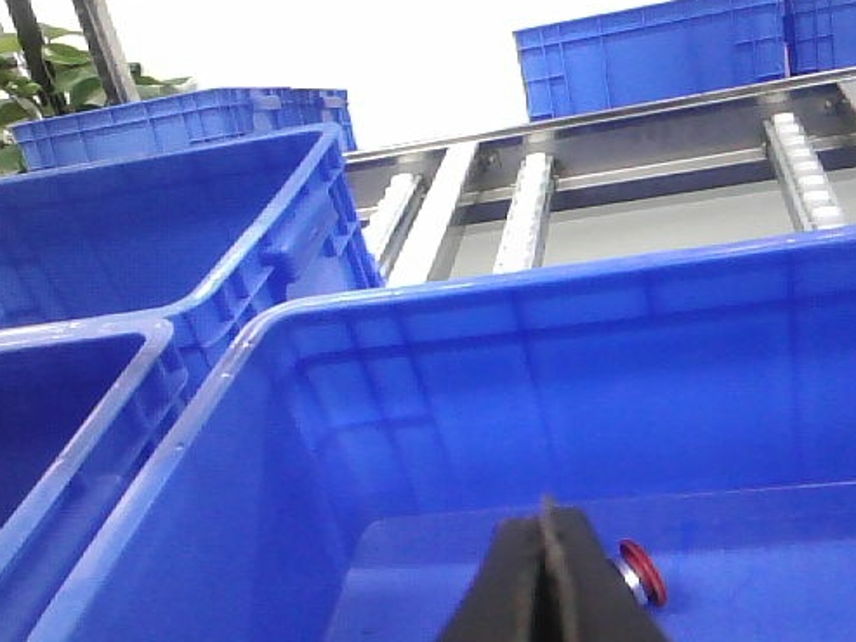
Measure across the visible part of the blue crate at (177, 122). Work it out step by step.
Physical span: about 72.9 cm
Edges: (14, 136), (347, 115)
Apparent span = sqrt((347 - 14)^2 + (136 - 115)^2) = 334 px
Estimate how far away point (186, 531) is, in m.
0.37
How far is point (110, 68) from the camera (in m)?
2.01
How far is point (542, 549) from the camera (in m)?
0.10
